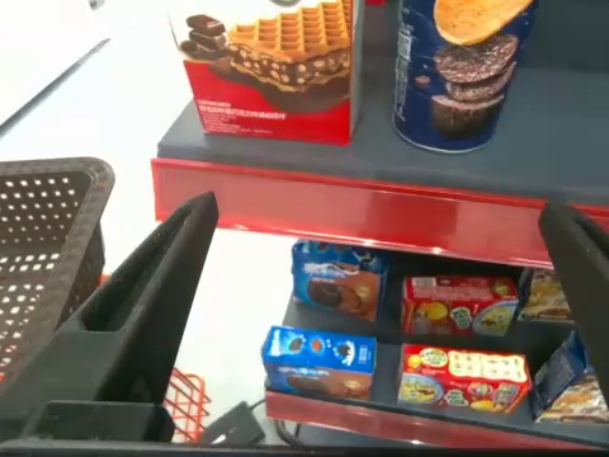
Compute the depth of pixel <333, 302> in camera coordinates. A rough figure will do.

Pixel <333, 302> sits about 23 inches away.

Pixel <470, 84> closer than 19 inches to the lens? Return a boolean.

True

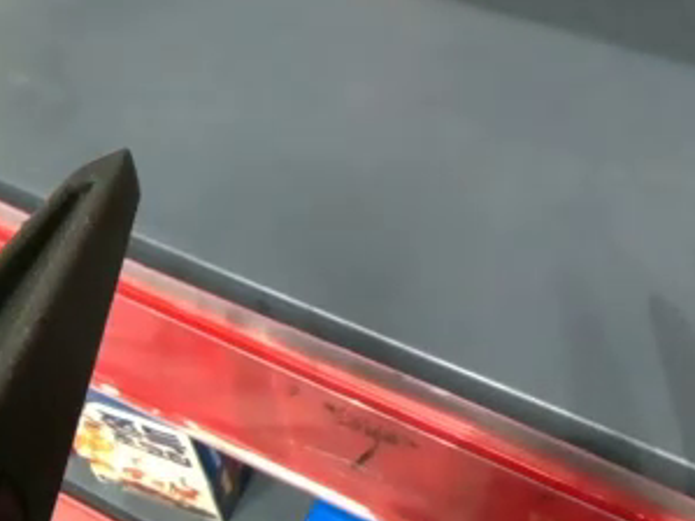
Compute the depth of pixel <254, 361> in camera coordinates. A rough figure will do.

Pixel <254, 361> sits about 7 inches away.

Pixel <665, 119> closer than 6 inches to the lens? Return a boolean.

False

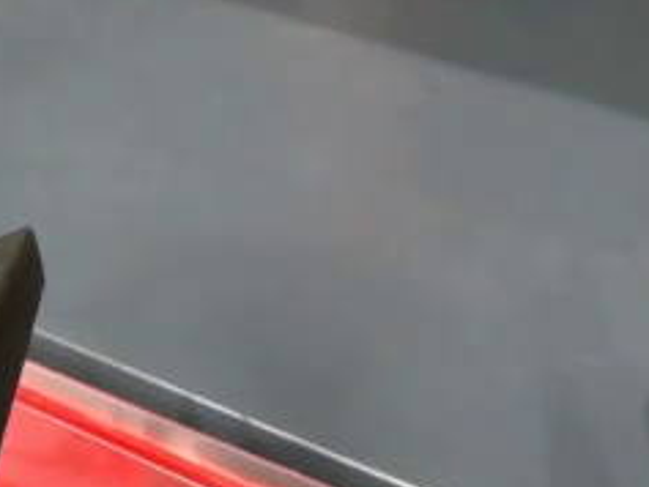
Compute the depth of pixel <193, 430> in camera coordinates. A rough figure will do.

Pixel <193, 430> sits about 7 inches away.

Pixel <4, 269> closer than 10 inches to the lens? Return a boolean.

True

